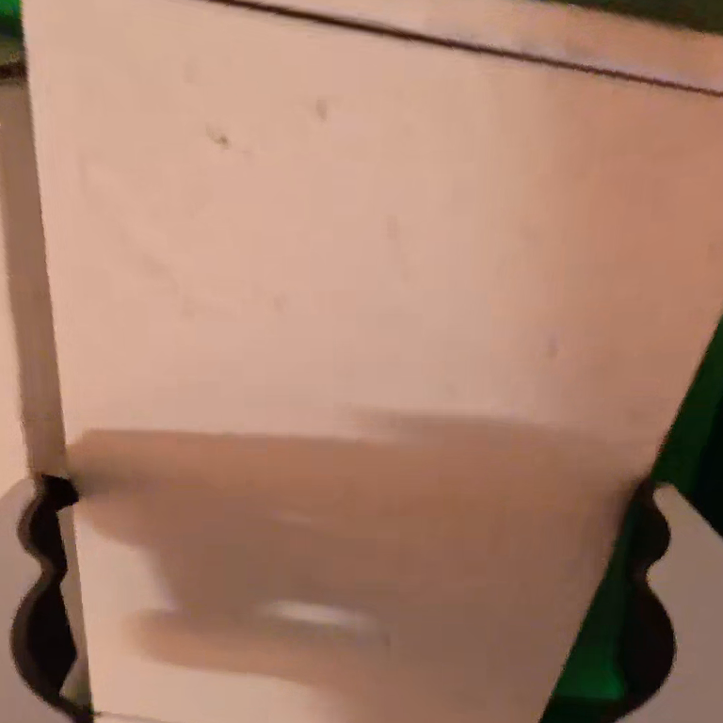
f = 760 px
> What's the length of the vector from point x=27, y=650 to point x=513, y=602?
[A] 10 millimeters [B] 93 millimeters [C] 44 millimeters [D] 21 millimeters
B
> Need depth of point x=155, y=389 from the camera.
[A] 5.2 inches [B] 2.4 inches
A
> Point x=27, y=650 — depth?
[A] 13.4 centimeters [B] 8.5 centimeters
B
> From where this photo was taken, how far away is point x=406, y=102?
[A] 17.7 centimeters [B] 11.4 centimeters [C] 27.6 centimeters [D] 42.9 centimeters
B
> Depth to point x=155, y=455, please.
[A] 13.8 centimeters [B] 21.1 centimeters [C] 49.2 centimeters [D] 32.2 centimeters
A
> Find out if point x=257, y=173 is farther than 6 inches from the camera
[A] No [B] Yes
A
